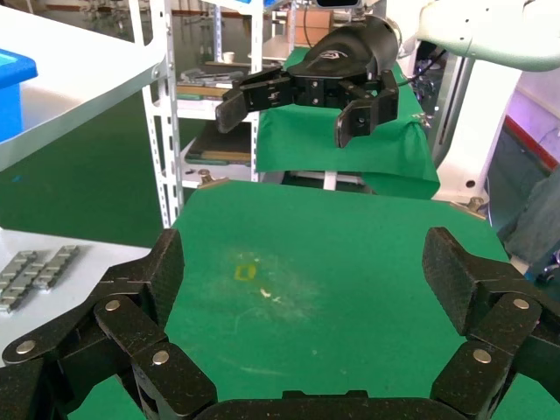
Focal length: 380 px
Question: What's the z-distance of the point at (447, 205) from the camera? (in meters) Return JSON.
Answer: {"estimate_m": 0.814}

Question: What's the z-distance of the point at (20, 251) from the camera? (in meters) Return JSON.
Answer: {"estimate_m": 0.762}

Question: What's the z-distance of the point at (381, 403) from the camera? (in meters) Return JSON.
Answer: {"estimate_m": 0.072}

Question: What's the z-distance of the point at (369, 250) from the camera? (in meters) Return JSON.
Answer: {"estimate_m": 0.662}

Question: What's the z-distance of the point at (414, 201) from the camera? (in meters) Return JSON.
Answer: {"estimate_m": 0.813}

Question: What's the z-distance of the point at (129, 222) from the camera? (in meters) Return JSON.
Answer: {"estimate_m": 2.018}

